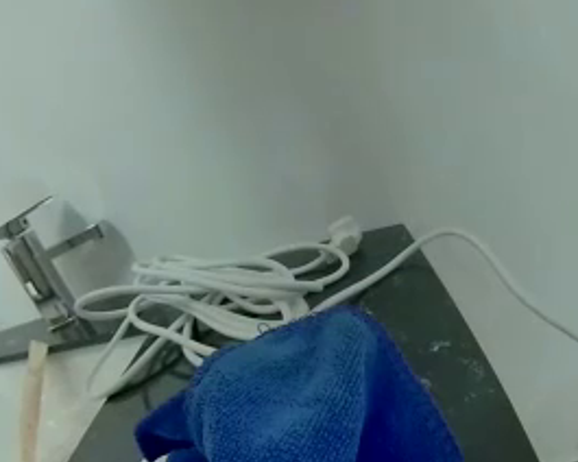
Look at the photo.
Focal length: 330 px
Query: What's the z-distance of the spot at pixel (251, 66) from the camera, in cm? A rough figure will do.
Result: Around 41 cm.
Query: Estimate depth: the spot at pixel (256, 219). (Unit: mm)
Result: It's roughly 461 mm from the lens.
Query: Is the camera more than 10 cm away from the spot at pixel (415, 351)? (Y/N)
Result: Y.
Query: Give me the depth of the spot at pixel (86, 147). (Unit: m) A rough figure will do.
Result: The spot at pixel (86, 147) sits about 0.46 m away.
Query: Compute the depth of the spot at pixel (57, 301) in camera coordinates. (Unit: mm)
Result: Somewhere near 462 mm.
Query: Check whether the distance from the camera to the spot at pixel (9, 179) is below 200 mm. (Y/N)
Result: N.
